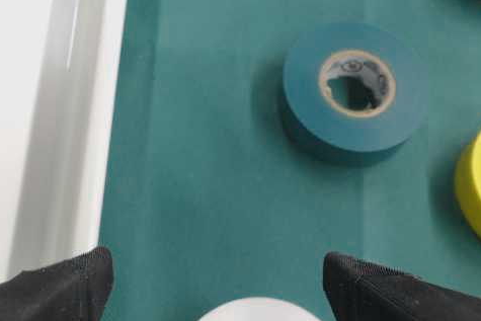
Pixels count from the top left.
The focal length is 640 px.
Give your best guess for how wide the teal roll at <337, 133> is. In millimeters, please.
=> Roughly 71 mm.
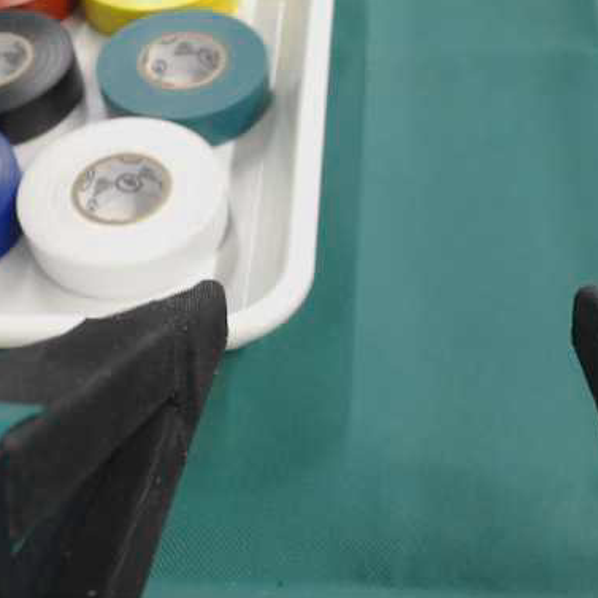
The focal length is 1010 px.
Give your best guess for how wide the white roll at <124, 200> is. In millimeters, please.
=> Roughly 77 mm.
